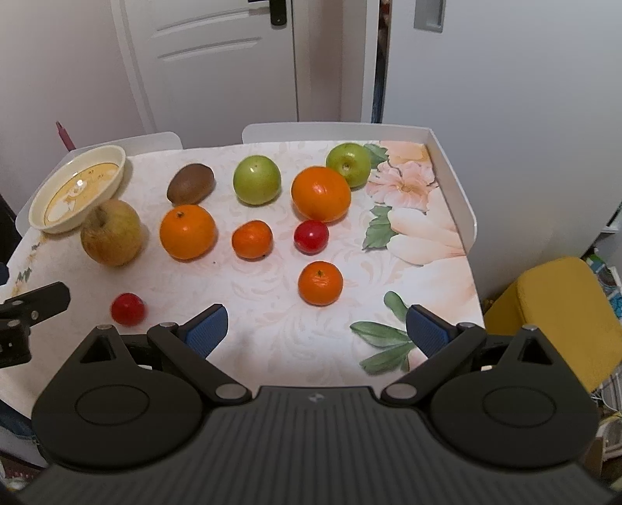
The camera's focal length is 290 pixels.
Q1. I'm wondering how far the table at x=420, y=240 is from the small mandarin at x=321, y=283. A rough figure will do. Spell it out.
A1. Twelve centimetres.

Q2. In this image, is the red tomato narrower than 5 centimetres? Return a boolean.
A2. True

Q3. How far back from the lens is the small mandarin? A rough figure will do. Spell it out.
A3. Twenty-three centimetres.

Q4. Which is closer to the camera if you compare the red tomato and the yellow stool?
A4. The red tomato.

